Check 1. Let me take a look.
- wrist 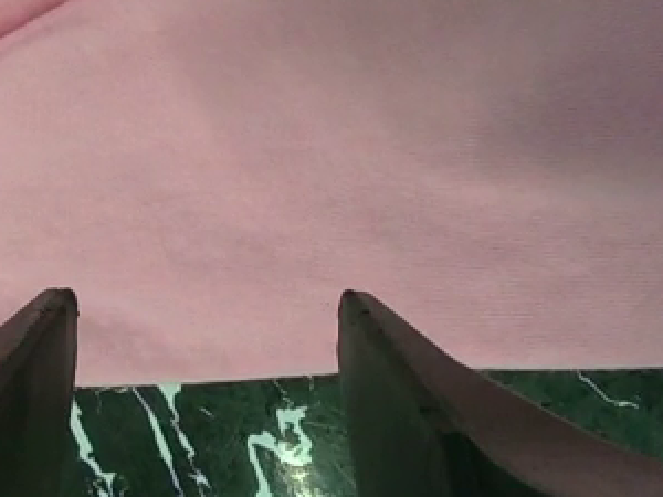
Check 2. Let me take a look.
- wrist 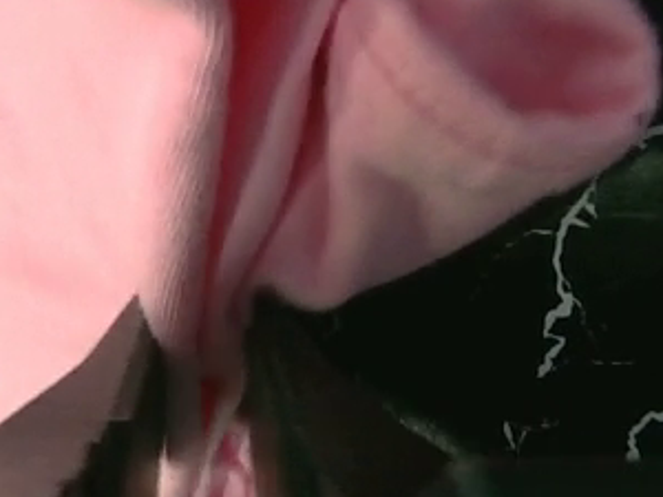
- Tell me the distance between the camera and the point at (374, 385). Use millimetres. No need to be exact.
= 139
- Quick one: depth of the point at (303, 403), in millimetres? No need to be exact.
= 96
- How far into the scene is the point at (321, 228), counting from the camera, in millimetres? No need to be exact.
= 112
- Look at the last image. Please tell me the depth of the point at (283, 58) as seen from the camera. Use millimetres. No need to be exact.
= 102
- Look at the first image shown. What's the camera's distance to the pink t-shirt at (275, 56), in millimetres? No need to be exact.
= 183
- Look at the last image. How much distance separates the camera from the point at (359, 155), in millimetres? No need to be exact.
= 104
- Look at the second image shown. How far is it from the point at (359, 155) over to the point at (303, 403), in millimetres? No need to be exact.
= 30
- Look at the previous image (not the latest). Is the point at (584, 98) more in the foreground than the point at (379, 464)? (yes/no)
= no
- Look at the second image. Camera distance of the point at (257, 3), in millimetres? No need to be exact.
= 101
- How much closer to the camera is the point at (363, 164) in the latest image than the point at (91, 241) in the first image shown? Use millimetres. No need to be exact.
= 129
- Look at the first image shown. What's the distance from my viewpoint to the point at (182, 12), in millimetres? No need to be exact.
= 184
